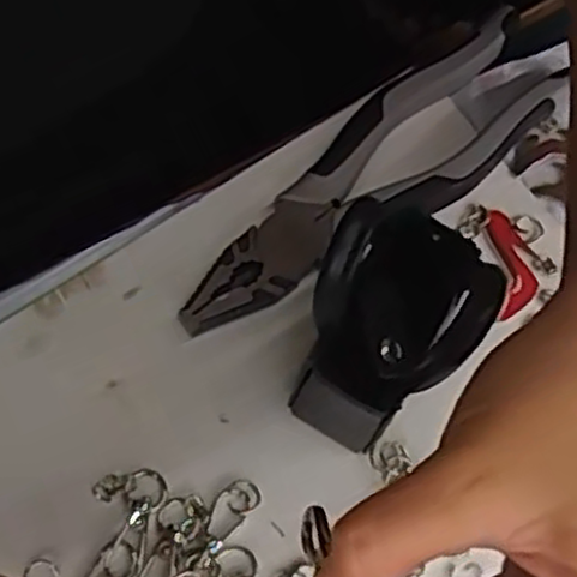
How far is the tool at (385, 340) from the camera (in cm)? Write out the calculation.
Edges: (446, 225), (323, 433)
True size parallel to the image plane ≈ 8.2 cm
Apparent size = sqrt((446 - 323)^2 + (433 - 225)^2) = 242 px
Focal length ≈ 840 px
Distance = focal length * true size / apparent size = 840 * 8.2 / 242 = 28.5 cm
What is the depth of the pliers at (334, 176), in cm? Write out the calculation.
Edges: (191, 336), (511, 16)
True size parallel to the image plane ≈ 18.5 cm
Apparent size = sqrt((511 - 191)^2 + (336 - 16)^2) = 453 px
Distance = focal length * true size / apparent size = 840 * 18.5 / 453 = 34.3 cm
